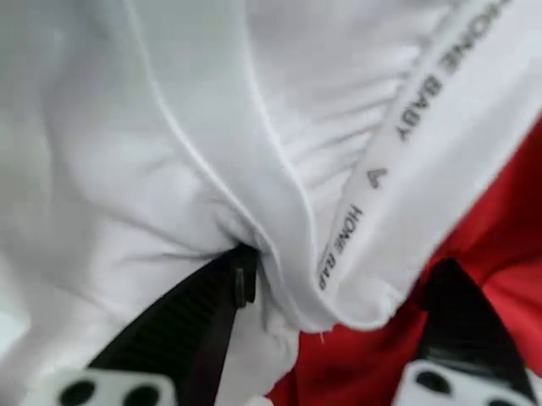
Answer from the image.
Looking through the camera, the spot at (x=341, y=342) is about 17 centimeters away.
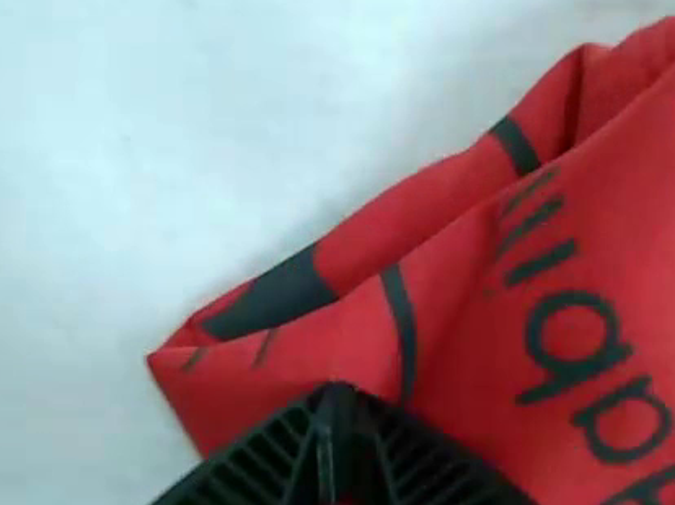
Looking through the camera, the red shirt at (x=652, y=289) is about 11 centimeters away.
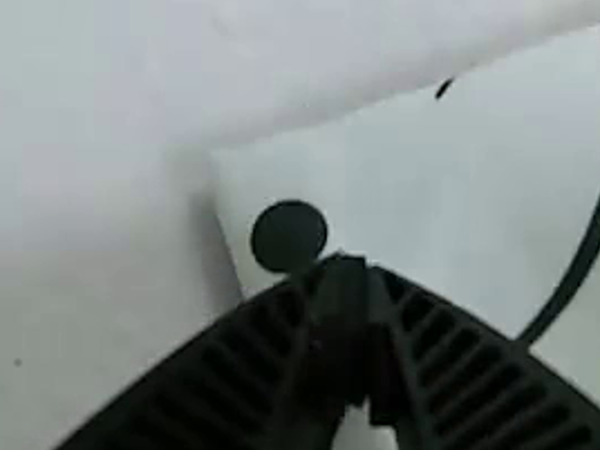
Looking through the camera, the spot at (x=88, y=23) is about 17 centimeters away.
